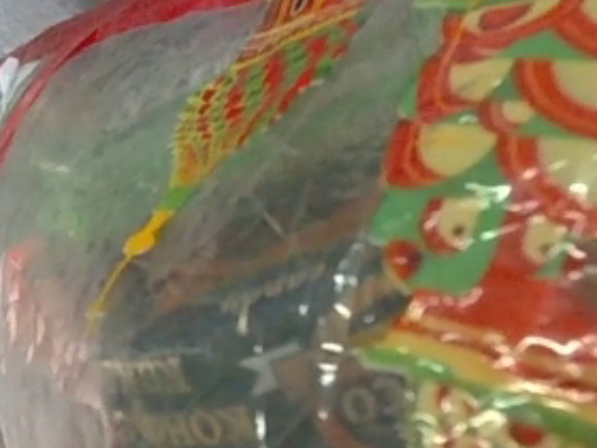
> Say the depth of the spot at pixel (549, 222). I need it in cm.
Approximately 5.0 centimeters.
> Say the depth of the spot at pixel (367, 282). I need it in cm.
Approximately 5.2 centimeters.
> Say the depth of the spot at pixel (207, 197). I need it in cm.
Approximately 6.7 centimeters.
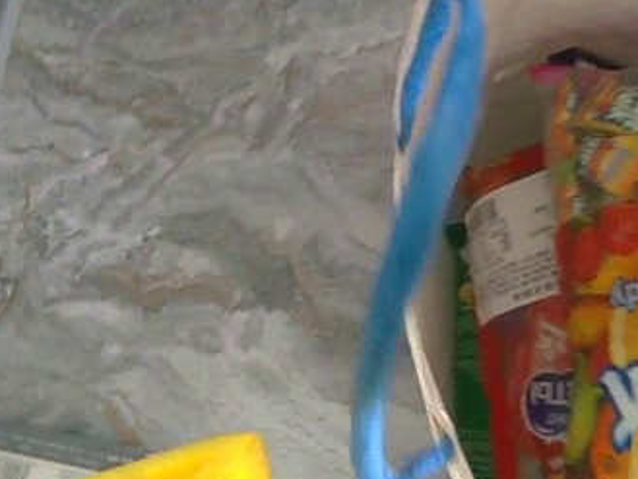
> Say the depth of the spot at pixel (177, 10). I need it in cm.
Approximately 48.4 centimeters.
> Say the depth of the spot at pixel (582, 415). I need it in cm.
Approximately 26.4 centimeters.
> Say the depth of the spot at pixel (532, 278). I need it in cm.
Approximately 32.5 centimeters.
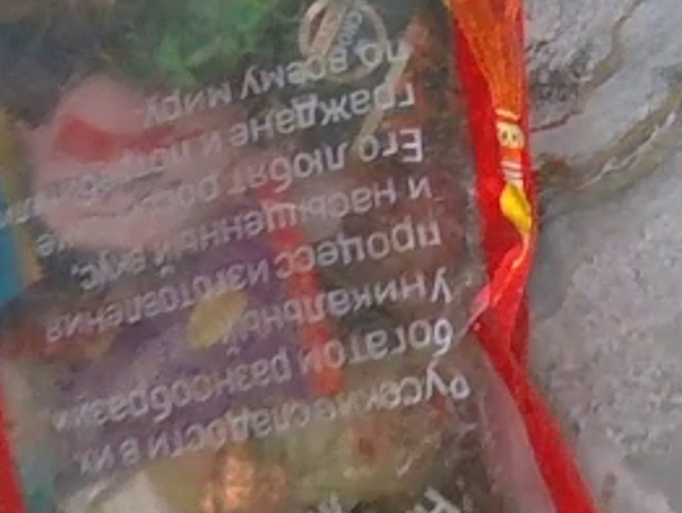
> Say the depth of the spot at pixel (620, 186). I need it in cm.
Approximately 19.6 centimeters.
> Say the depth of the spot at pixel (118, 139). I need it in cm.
Approximately 17.7 centimeters.
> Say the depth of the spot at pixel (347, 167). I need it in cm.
Approximately 16.2 centimeters.
